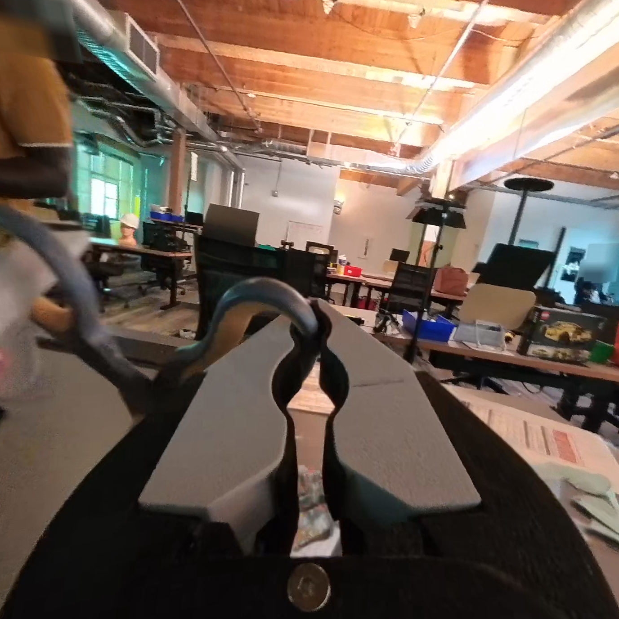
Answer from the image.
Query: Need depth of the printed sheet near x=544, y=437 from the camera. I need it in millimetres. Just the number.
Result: 566
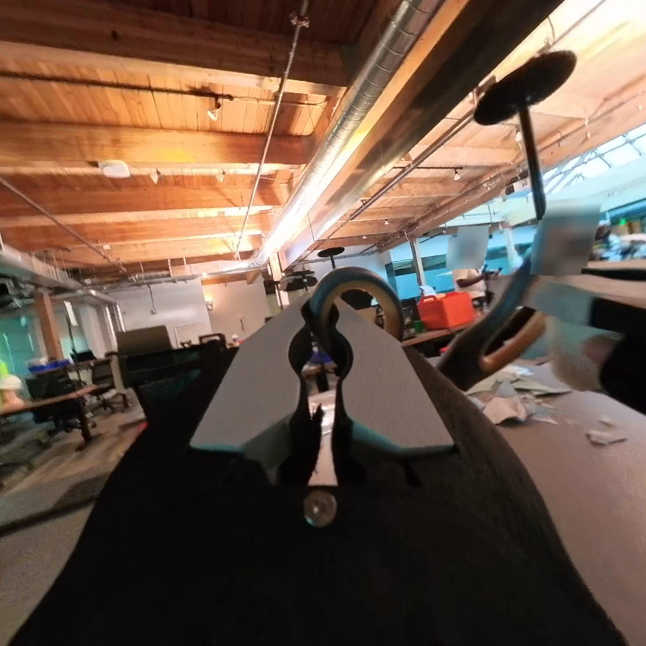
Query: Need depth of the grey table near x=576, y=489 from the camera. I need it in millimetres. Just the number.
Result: 264
